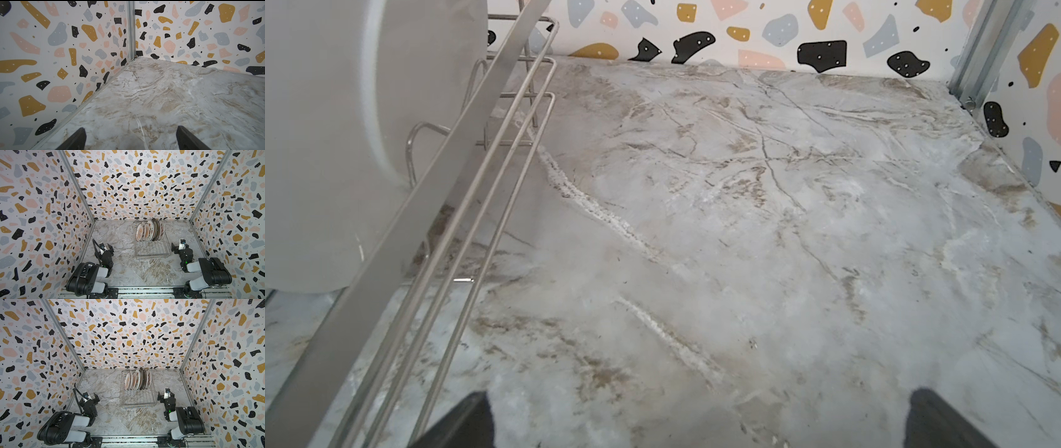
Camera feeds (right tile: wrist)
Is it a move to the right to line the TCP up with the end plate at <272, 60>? No
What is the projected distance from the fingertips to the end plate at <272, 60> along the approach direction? Roughly 5.8 centimetres.
